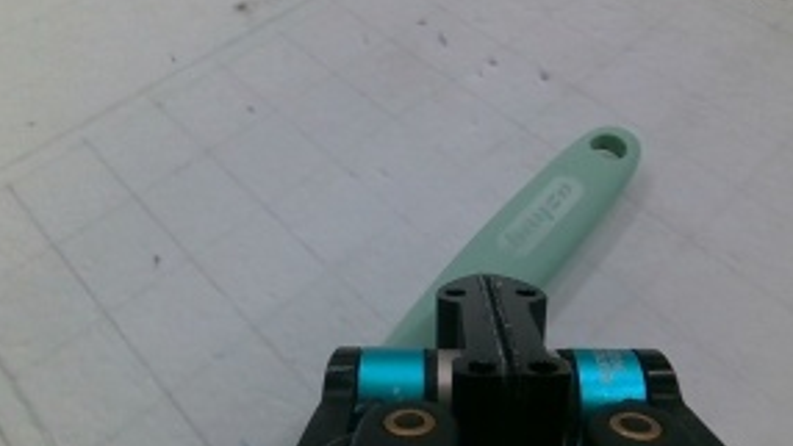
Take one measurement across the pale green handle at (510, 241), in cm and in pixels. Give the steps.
Actual size: about 1.5 cm
Edges: (490, 221), (547, 278)
Apparent size = sqrt((547 - 490)^2 + (278 - 221)^2) = 81 px
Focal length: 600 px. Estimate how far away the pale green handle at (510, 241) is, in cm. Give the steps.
Distance = focal length * actual size / apparent size = 600 * 1.5 / 81 = 11.1 cm
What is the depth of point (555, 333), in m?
0.112
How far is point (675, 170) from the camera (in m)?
0.139
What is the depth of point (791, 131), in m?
0.145
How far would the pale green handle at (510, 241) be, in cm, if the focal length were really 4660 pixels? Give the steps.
Distance = focal length * actual size / apparent size = 4660 * 1.5 / 81 = 86.3 cm
